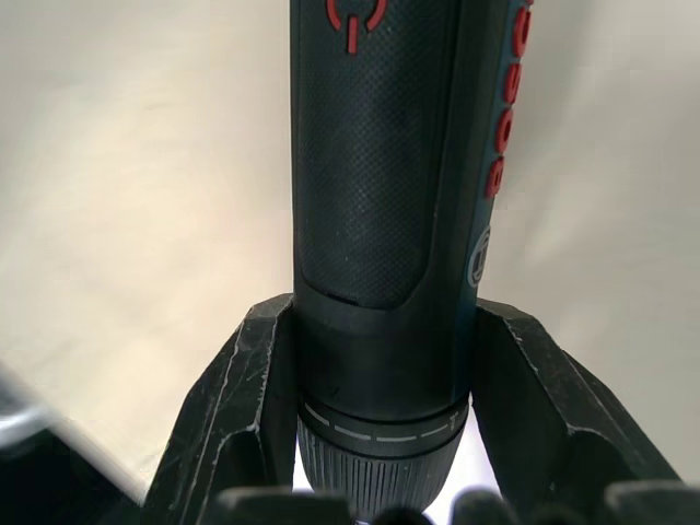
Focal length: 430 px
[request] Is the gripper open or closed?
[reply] The gripper is partly open, with its fingers closed around an object.
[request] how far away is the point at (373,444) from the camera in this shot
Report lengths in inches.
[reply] 3.2 inches
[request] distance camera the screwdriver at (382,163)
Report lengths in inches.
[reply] 2.5 inches
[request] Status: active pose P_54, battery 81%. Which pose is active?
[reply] The active pose is P_54.
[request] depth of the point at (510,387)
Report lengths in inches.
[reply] 2.9 inches
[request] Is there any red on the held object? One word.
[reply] Yes
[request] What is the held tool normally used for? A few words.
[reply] Driving screws
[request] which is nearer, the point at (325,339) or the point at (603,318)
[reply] the point at (325,339)
